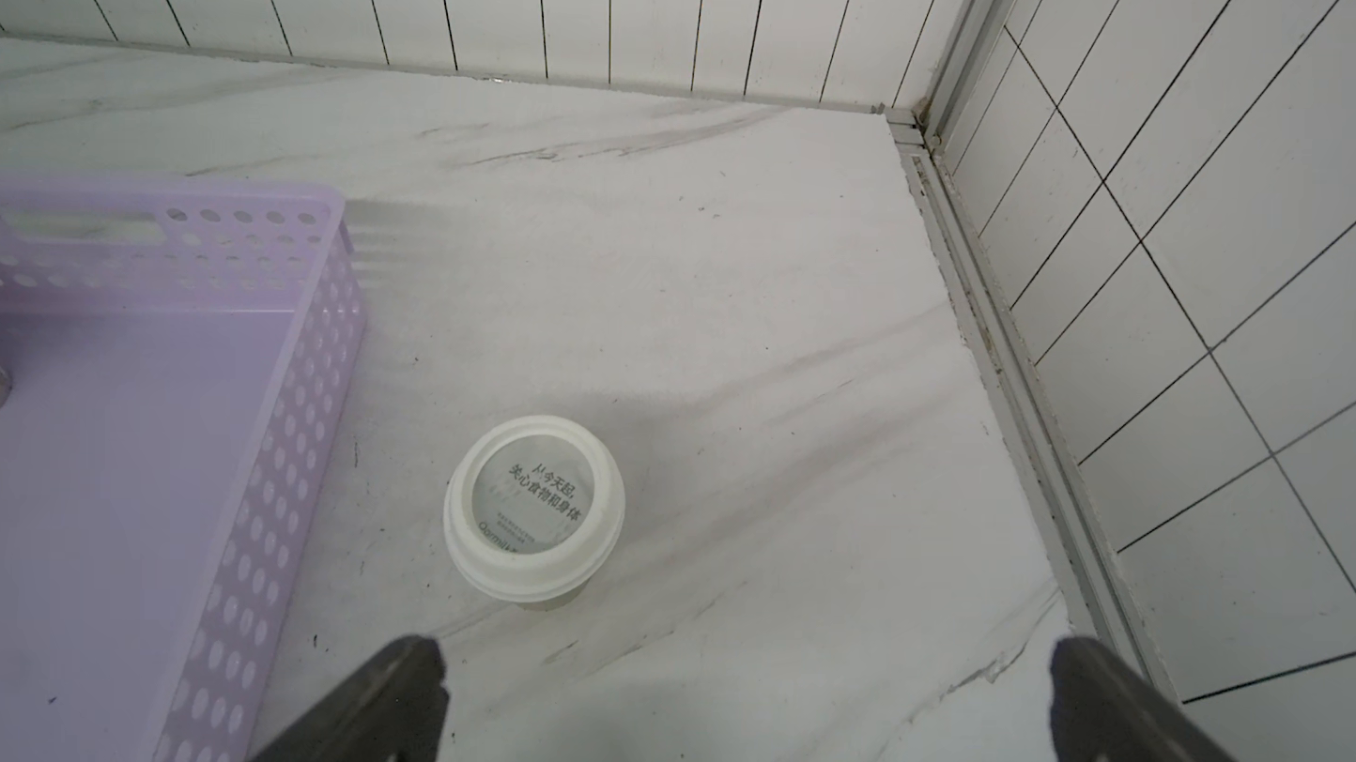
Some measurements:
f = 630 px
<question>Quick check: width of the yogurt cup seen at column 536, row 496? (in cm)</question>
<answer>7.0cm.</answer>
